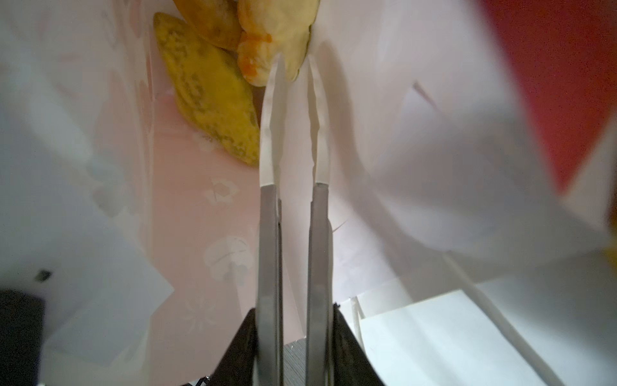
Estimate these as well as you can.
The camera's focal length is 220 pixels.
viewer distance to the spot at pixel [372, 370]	0.064 metres
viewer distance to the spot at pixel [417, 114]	0.080 metres
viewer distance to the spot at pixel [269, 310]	0.079 metres
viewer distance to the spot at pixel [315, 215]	0.093 metres
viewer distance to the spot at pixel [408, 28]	0.074 metres
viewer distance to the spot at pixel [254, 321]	0.078 metres
